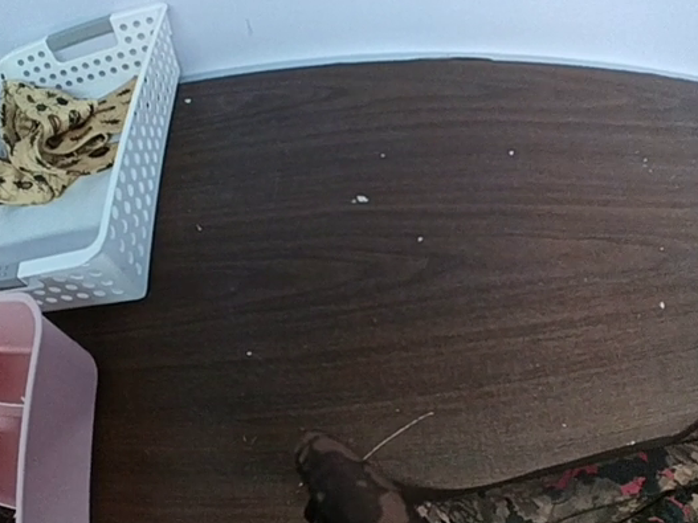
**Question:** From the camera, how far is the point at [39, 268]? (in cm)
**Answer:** Approx. 22.6 cm

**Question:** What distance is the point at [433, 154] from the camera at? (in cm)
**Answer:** Approx. 36.0 cm

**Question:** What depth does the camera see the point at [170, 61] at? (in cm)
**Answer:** Approx. 38.8 cm

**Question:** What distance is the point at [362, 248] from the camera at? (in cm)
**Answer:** Approx. 31.9 cm

